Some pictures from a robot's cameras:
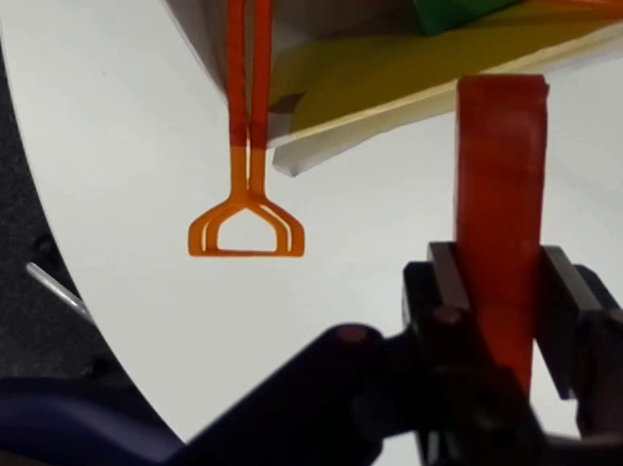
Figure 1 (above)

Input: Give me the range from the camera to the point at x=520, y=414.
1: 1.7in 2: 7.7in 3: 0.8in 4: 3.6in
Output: 4
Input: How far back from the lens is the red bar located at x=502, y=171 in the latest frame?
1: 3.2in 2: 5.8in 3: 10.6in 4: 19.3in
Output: 2
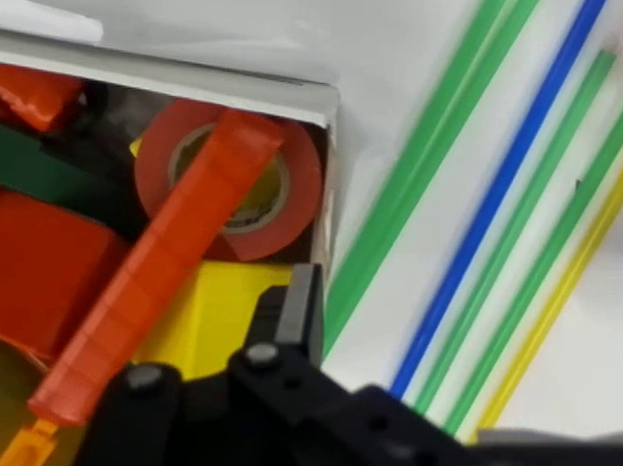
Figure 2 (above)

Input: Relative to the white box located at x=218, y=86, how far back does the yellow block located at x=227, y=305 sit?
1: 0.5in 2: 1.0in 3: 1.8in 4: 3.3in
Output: 3
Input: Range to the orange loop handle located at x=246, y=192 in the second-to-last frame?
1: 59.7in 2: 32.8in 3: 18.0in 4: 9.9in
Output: 4
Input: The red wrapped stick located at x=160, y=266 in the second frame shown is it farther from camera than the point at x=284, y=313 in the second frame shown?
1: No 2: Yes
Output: 2
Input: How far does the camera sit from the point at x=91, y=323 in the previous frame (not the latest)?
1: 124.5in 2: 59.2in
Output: 2
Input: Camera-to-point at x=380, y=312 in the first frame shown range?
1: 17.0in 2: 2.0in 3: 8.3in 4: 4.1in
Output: 1
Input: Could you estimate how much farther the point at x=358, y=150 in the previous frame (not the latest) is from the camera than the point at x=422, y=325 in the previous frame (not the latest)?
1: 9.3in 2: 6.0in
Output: 1
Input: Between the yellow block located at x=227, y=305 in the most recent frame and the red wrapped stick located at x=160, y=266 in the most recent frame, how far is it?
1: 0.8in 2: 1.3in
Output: 2
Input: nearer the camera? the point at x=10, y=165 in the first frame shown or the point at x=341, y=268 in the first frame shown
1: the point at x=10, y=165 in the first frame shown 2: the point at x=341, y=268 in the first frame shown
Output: 2
